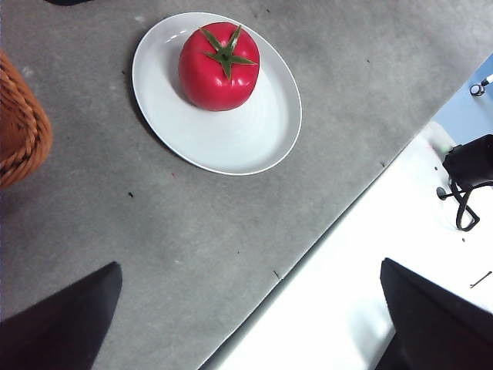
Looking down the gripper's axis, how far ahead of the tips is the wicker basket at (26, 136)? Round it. Roughly 0.12 meters
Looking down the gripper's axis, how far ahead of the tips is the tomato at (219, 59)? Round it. Roughly 0.22 meters
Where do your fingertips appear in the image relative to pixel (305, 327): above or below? Above
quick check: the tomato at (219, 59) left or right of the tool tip Left
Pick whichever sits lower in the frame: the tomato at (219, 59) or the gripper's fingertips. The gripper's fingertips
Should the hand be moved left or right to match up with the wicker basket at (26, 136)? Left
